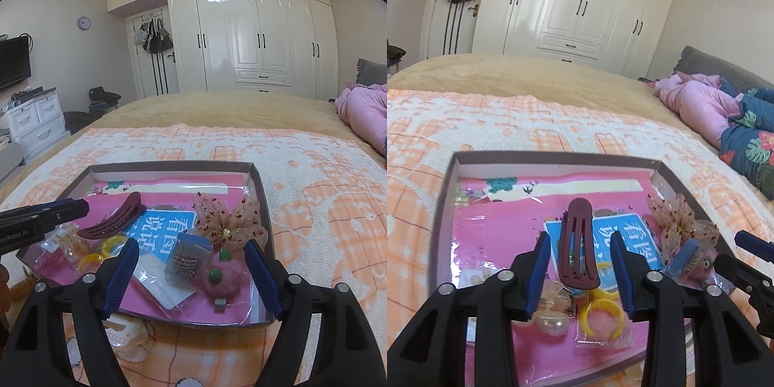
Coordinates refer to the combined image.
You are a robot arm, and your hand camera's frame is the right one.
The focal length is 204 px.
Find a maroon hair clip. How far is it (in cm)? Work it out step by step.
Position in the image: (579, 242)
Opposite edges: (559, 246), (593, 242)
Span in pixels = √((593 − 559)² + (246 − 242)²) = 34 px
True span ≈ 3.1 cm
Distance = focal length × true span / span in pixels = 204 × 3.1 / 34 = 18.6 cm
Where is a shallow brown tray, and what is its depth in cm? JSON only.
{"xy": [443, 209], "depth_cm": 14.8}
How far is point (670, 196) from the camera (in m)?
0.292
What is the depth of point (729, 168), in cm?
52.3
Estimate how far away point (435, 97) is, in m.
0.365
